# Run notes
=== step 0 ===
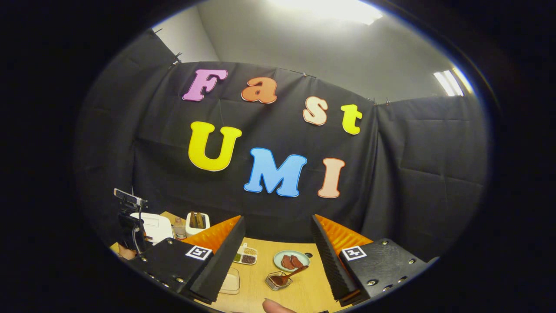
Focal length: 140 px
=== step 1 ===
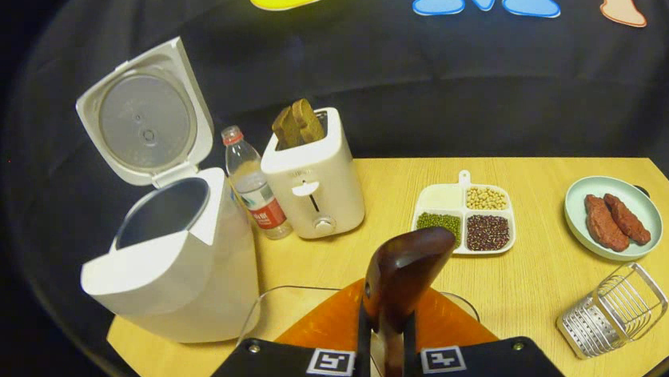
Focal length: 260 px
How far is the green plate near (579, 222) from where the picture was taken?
26.6 cm

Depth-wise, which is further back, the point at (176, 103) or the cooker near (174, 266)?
the point at (176, 103)

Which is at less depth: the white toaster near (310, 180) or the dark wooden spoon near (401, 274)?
the dark wooden spoon

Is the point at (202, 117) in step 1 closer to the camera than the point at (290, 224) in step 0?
yep

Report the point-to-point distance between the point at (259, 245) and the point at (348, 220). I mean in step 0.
68.4 cm

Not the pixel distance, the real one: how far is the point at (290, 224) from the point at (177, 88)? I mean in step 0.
129.1 cm

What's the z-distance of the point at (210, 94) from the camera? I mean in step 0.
72.0 cm

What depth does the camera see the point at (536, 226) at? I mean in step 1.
30.7 cm

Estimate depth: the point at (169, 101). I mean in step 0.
62.7 cm

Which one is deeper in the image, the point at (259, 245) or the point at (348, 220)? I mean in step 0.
the point at (348, 220)

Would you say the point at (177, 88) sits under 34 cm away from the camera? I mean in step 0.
nope

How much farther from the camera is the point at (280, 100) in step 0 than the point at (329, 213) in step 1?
44.1 cm

